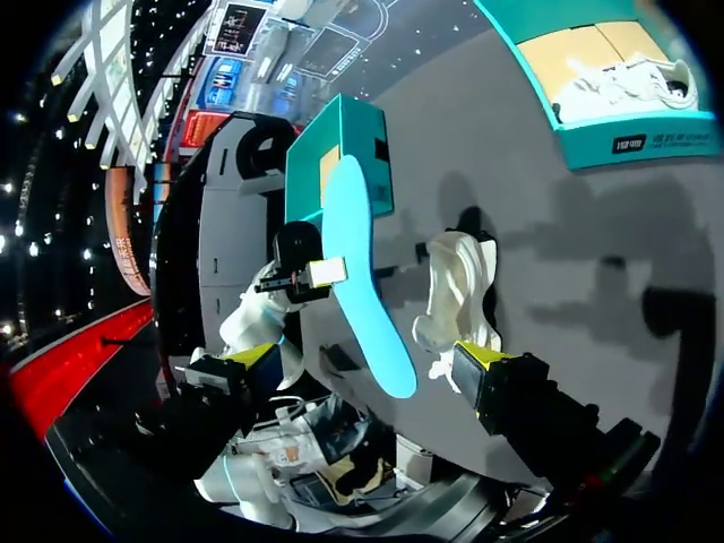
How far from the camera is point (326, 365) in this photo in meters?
0.88

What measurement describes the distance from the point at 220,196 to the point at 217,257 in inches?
26.48

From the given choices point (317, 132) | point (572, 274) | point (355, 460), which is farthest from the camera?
point (355, 460)

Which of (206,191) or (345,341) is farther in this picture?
(206,191)

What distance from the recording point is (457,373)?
10.6 cm

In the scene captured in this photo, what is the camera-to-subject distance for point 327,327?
0.85 m

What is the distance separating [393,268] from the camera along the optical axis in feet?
1.88

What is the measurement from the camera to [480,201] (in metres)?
0.39

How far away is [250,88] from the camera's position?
4.82 m

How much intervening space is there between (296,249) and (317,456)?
145.8 cm

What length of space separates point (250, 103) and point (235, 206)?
467.4cm

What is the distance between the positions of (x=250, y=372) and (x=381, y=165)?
0.55m

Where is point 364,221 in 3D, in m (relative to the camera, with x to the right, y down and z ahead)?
(-0.002, -0.034, 0.205)

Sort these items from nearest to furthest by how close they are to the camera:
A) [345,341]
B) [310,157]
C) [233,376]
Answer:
[233,376] < [345,341] < [310,157]

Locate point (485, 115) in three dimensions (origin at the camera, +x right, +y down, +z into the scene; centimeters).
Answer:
(22.3, -27.2, 35.2)

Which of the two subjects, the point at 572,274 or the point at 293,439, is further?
the point at 293,439

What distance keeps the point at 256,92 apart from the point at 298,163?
249.53 inches

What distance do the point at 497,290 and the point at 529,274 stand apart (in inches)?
2.61

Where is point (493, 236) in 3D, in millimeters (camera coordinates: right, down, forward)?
(216, -41, 369)

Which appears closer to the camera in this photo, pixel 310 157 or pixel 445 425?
pixel 445 425

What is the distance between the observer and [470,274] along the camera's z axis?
0.32 meters

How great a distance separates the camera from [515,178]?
1.074 ft

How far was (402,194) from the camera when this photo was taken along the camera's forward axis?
1.767 ft
